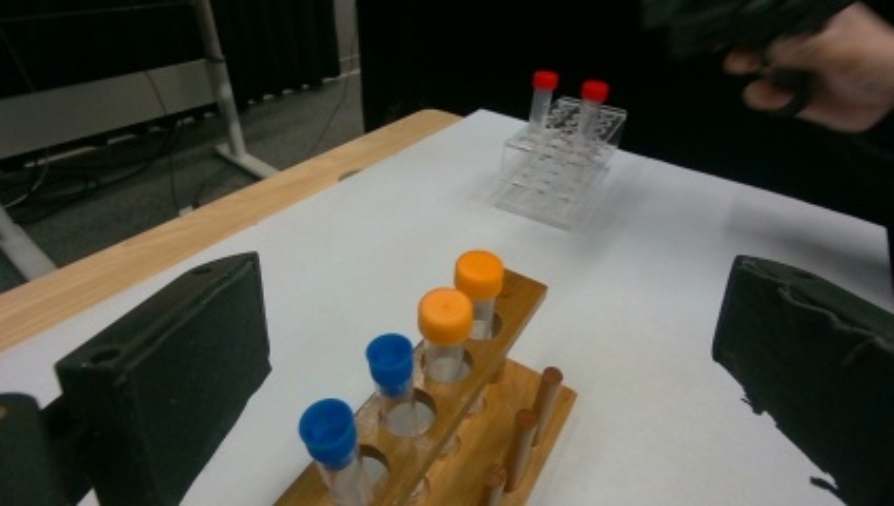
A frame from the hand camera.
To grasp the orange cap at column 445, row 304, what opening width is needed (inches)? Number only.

0.8

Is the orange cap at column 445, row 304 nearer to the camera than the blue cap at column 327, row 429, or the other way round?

blue cap

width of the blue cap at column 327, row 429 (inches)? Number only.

0.6

